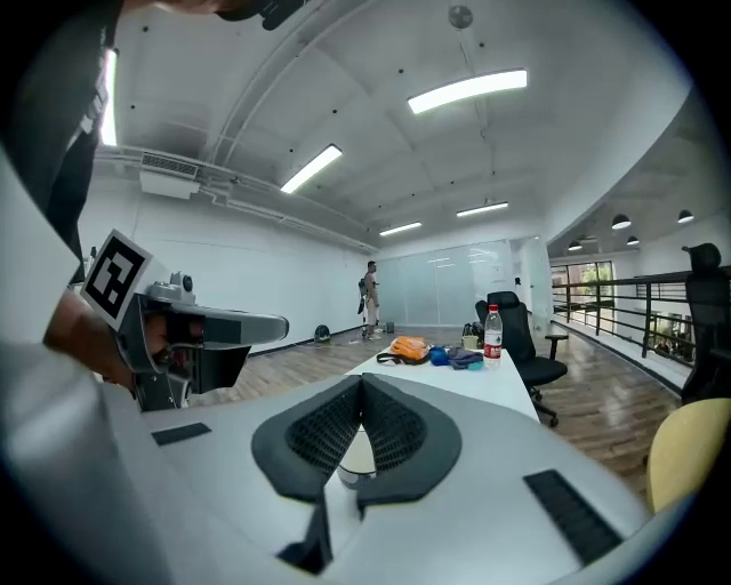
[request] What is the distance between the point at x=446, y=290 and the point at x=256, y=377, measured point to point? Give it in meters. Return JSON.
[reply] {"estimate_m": 4.88}
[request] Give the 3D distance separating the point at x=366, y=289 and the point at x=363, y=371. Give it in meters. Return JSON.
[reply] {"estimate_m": 3.50}
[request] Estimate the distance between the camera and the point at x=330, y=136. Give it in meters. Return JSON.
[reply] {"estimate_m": 2.31}
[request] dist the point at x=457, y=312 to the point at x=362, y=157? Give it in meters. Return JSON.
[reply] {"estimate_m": 4.49}
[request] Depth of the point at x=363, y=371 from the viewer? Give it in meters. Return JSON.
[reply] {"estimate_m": 0.65}
